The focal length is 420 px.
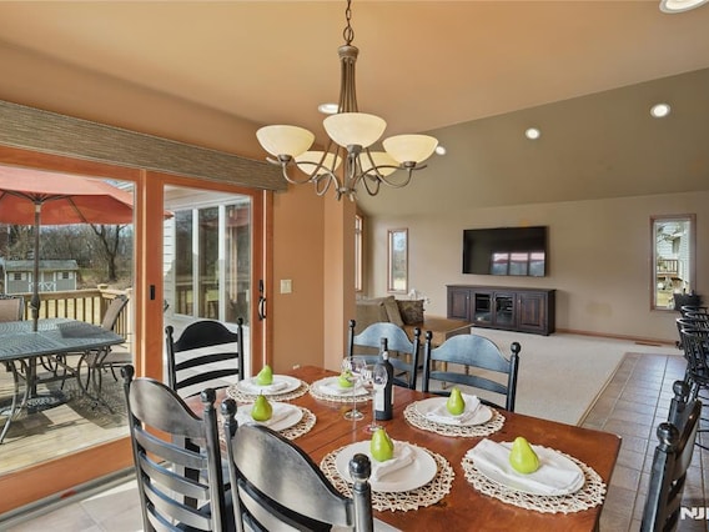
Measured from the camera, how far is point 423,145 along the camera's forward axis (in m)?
1.89

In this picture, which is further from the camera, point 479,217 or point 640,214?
point 479,217

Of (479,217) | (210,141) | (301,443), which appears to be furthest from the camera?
(479,217)

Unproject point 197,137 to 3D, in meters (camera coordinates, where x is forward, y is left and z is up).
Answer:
(3.11, 1.17, 0.95)

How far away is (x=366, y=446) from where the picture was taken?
138 cm

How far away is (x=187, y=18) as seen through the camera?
2009 mm

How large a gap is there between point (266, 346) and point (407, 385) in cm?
159

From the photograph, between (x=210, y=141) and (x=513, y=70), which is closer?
(x=513, y=70)

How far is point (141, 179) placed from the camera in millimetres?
2847

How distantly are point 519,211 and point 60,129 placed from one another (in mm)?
7758

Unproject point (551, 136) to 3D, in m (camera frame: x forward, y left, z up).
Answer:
(6.38, -3.02, 1.98)

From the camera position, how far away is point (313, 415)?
5.65ft

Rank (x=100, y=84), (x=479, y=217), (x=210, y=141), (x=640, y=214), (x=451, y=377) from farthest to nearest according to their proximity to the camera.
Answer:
(x=479, y=217) > (x=640, y=214) > (x=210, y=141) > (x=100, y=84) > (x=451, y=377)

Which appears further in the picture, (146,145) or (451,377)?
(146,145)

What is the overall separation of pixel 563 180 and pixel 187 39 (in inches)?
265

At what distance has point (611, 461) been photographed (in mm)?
1314

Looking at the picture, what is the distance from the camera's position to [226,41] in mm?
2239

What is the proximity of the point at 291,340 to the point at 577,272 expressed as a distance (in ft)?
20.2

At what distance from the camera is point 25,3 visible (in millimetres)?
1885

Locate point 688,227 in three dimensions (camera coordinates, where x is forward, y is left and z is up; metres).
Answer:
(6.69, -5.39, 0.61)

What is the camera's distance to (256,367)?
360 centimetres

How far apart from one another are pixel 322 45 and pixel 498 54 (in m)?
1.00

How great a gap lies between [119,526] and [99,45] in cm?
258
